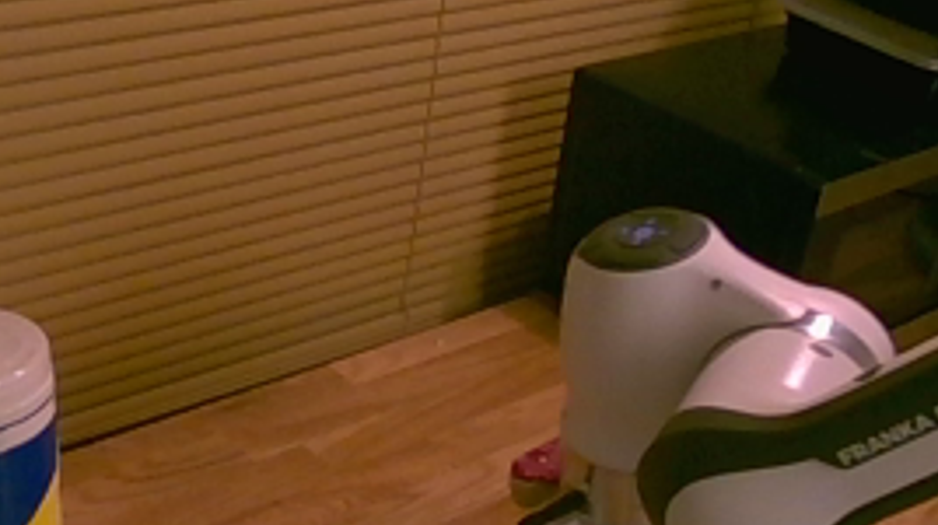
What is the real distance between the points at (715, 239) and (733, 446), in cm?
13.1
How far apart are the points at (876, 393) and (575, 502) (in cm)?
24.0
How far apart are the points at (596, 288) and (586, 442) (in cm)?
10.4
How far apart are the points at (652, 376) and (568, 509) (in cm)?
10.9
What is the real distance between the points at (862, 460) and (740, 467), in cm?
5.4
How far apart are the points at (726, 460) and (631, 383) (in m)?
0.109
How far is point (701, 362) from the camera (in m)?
0.744
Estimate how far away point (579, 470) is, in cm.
81.3
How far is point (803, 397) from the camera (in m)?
0.670
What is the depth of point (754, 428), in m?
0.644
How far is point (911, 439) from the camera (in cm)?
60.3
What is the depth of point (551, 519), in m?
0.810
